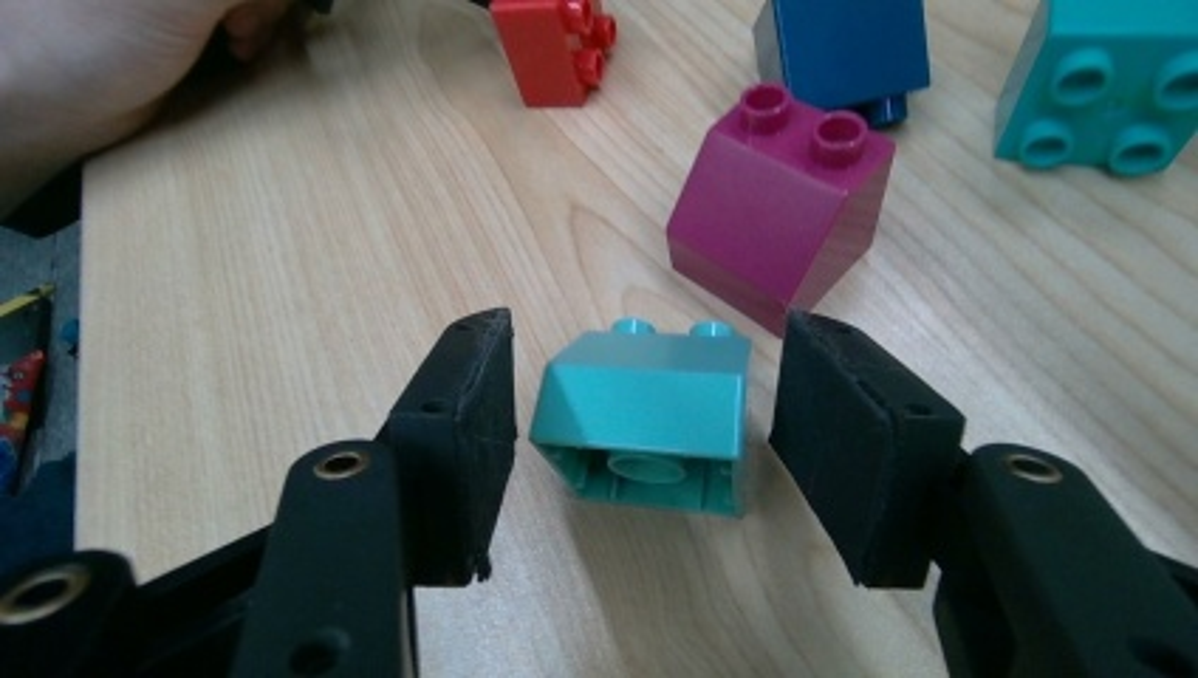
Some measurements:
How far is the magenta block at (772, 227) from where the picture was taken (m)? around 0.116 meters
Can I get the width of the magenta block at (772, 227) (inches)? around 1.5 inches
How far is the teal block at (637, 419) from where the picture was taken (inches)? around 3.6 inches
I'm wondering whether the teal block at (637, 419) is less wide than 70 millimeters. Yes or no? yes
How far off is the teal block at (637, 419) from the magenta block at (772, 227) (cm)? around 5.0 centimeters
